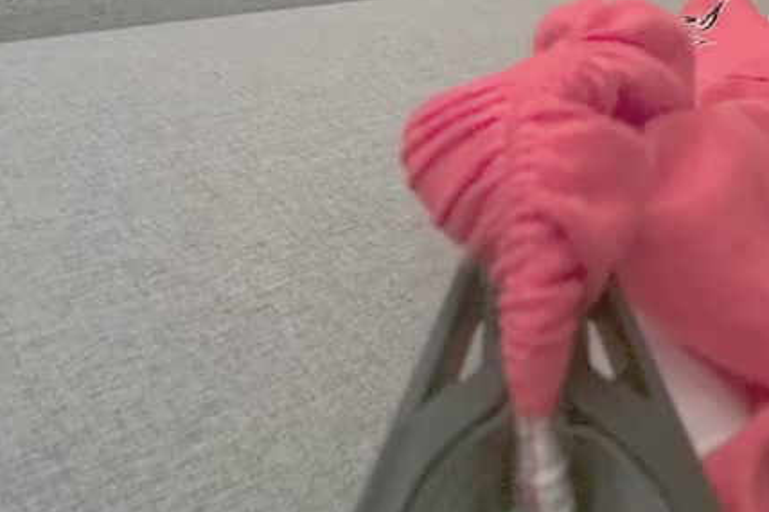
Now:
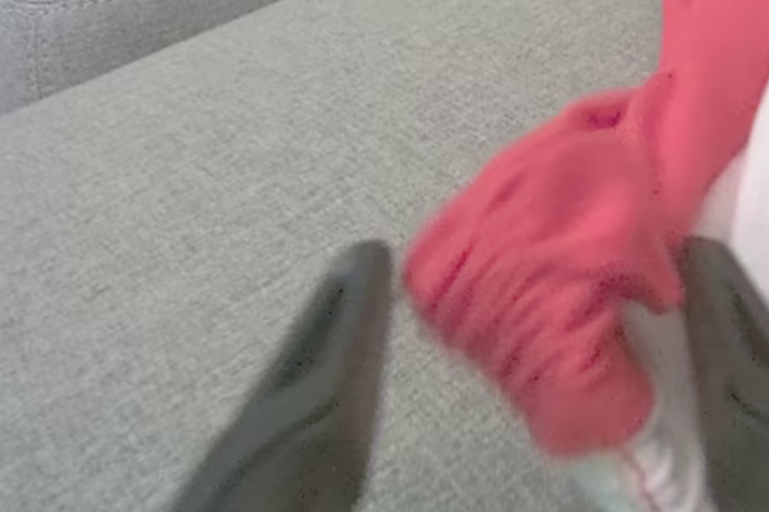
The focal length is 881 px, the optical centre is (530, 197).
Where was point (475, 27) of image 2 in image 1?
[130, 99]
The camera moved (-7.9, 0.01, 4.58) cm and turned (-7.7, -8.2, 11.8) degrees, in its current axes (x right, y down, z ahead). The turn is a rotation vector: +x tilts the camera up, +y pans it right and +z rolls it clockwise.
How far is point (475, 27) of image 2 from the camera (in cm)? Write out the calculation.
Match in image 1: (130, 99)
Lens distortion: small
With the camera's turn undone = (130, 99) rotated by (7.7, 8.2, -11.8) degrees = (245, 55)
Shift in x = 245 - 475 = -230 px
Pixels from centre = 245 - 530 = -285 px
Depth = (focal length * move right - pixels from centre * move ahead) / shift = (881 * (-7.9) - (-285) * 4.58) / (-230) = (-6959.9 - (-1305.3)) / (-230) = -5654.6 / (-230) = 24.6 cm
